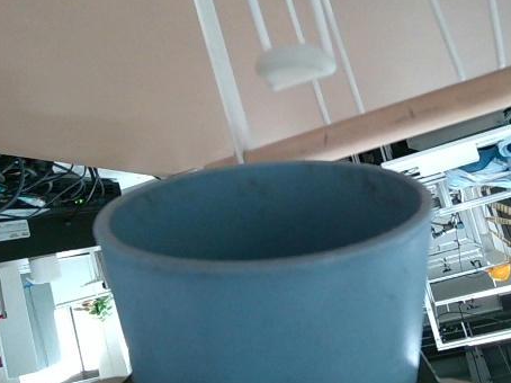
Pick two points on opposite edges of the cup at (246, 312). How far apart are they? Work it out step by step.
Physical size ≈ 7.0 cm
Opposite edges: (119, 312), (422, 312)
Size in pixels = 422 - 119 = 303 px
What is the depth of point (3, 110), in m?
0.44
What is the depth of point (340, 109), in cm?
76.6
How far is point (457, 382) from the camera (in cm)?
12.1
